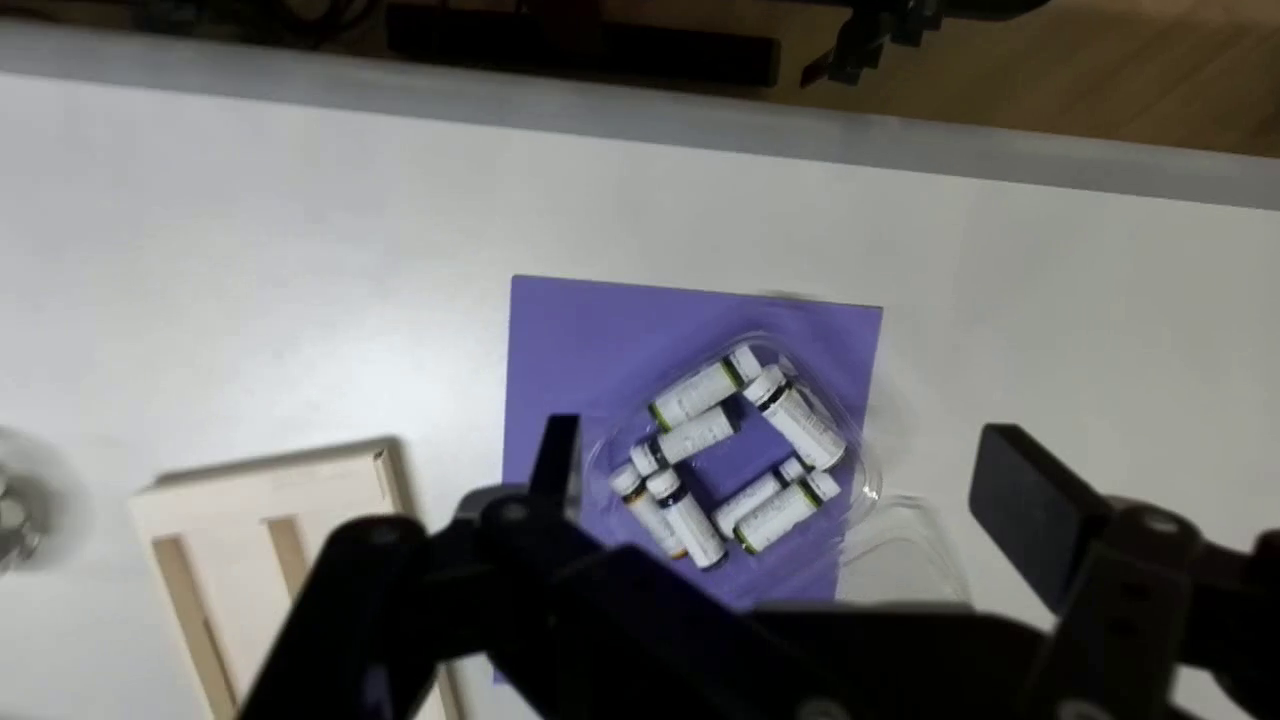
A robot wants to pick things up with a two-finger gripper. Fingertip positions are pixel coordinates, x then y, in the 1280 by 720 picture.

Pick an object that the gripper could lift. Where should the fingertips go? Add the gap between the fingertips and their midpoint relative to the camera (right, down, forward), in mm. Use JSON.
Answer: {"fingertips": [[661, 364], [726, 450]], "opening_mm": 80, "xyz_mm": [36, 32, 527]}

